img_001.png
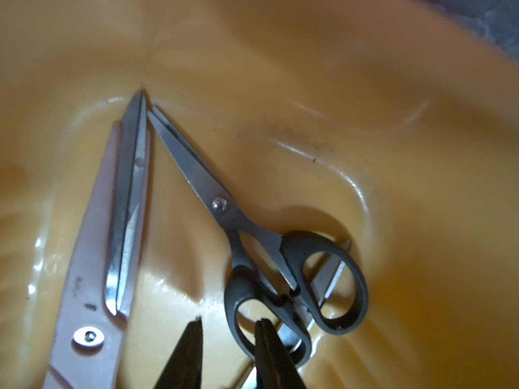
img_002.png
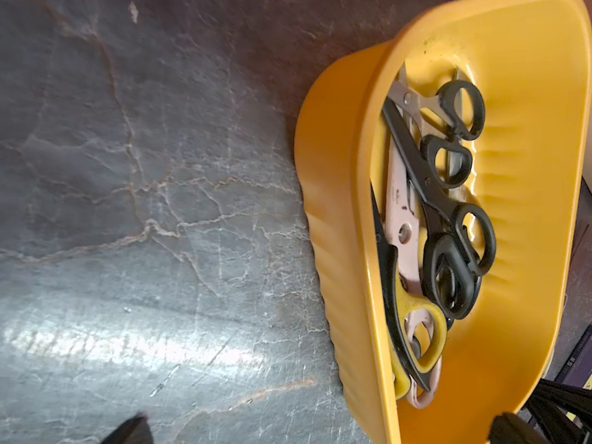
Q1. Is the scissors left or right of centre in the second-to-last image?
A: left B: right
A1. A

